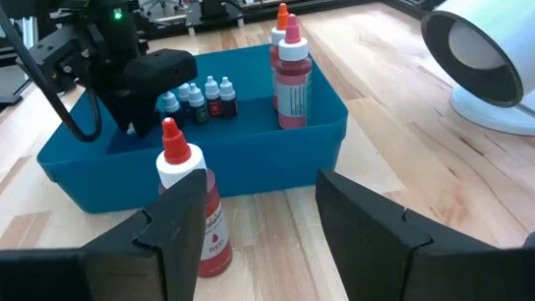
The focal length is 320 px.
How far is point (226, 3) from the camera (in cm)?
74.2
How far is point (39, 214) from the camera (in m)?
0.300
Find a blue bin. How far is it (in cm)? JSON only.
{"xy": [264, 158], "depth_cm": 25.3}
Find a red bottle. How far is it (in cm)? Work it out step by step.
Location: (294, 63)
Opposite edges: (276, 71), (311, 71)
Size in the image = 311 - 276 = 35 px
Actual size: about 3.3 cm
Distance = focal length * actual size / size in the image = 320 * 3.3 / 35 = 30.2 cm
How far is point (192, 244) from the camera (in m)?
0.083
